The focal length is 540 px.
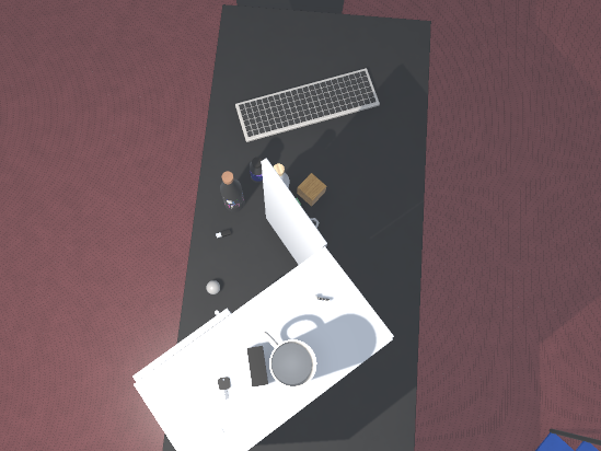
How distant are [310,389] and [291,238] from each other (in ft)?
1.507

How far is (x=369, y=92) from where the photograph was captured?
1706mm

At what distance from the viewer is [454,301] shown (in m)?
2.416

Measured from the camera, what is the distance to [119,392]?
2.255 m

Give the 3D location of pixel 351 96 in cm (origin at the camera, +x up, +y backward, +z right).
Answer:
(40.2, -170.4, 16.0)

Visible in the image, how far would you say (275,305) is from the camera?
1.080m

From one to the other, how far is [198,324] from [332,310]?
0.577m

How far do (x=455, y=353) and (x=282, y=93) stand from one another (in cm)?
138.6

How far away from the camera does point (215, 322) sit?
1.066 meters

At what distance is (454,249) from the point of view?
2.477 metres

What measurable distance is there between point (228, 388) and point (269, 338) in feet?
0.490

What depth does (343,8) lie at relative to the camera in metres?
2.771

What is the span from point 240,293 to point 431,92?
1.624 metres

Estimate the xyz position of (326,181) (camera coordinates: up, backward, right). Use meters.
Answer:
(0.135, -1.645, 0.079)

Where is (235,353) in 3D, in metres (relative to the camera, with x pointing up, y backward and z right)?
(-0.254, -1.053, -0.129)

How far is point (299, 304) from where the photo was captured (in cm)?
108.2

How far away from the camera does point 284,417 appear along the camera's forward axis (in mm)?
1026

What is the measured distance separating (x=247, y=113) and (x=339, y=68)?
0.335 m
